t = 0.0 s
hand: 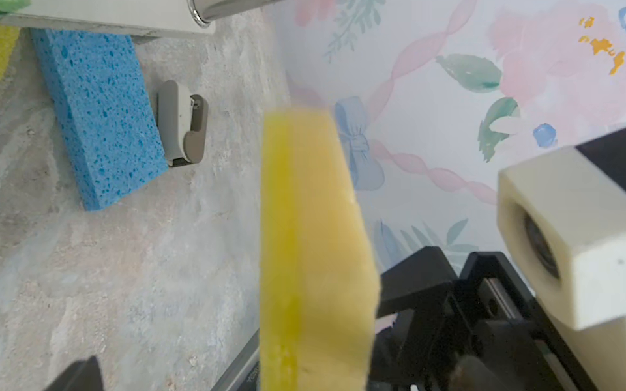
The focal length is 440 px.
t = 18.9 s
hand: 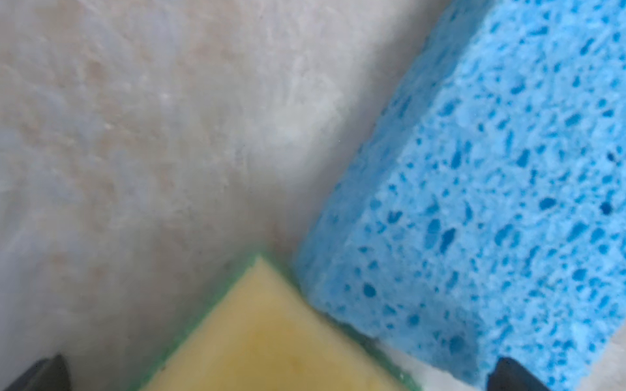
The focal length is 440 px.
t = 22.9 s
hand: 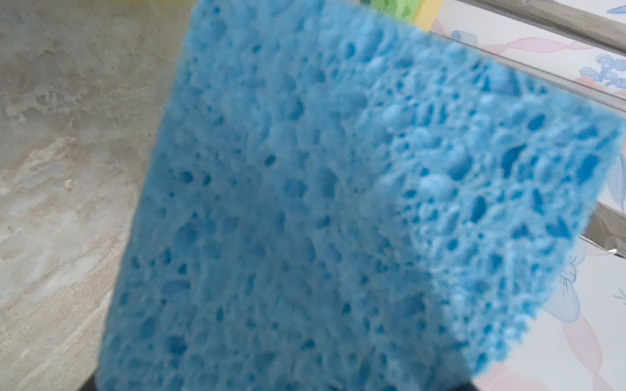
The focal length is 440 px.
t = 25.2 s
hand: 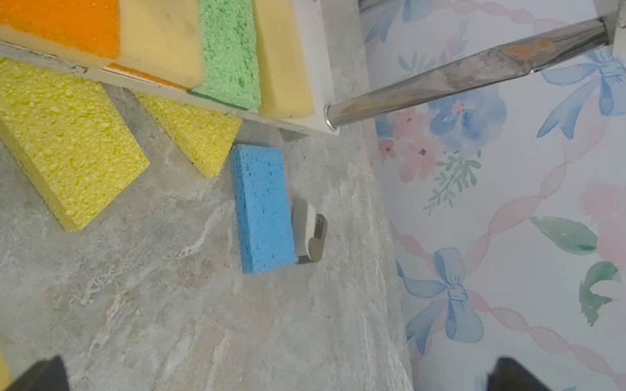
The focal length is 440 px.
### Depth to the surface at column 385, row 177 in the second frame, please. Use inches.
3.5 inches.

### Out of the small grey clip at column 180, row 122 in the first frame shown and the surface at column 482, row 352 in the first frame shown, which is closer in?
The surface at column 482, row 352 in the first frame shown.

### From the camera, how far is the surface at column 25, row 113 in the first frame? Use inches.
9.5 inches.

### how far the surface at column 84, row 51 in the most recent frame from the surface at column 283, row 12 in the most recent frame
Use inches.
9.0 inches.

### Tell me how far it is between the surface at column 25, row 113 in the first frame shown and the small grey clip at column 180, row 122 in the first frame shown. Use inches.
4.8 inches.

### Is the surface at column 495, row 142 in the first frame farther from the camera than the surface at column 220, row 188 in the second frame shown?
Yes.

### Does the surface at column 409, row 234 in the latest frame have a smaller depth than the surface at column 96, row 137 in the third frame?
No.

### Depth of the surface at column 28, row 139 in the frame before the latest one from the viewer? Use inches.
5.9 inches.

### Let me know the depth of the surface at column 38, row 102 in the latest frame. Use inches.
10.3 inches.

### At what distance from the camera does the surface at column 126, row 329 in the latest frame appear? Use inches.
12.6 inches.

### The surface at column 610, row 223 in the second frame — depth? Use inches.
4.4 inches.

